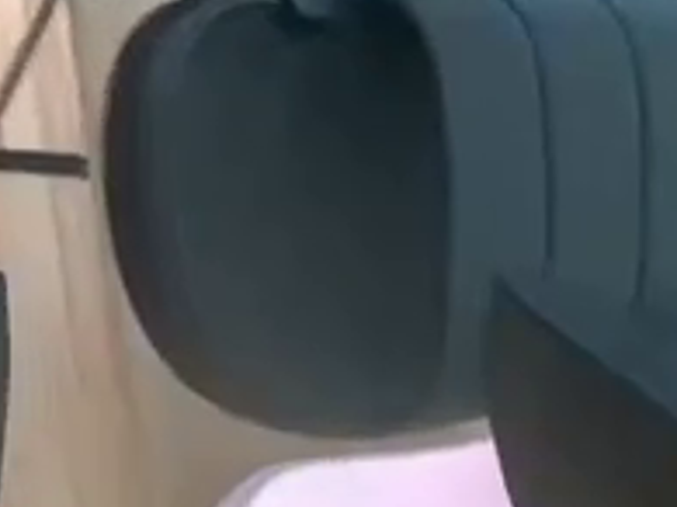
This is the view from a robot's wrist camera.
> What's the range from the camera to the spot at column 619, row 206? Say it as you would aloud.
twenty-five centimetres
> Give me the depth of the spot at column 564, row 276. Say it as you would aloud.
twenty-five centimetres
> Identify the one closer to the camera: the spot at column 137, row 383 or the spot at column 595, row 88.
the spot at column 595, row 88
> What depth does the camera see the spot at column 32, row 293 at? Say it as you would aloud.
fifty centimetres
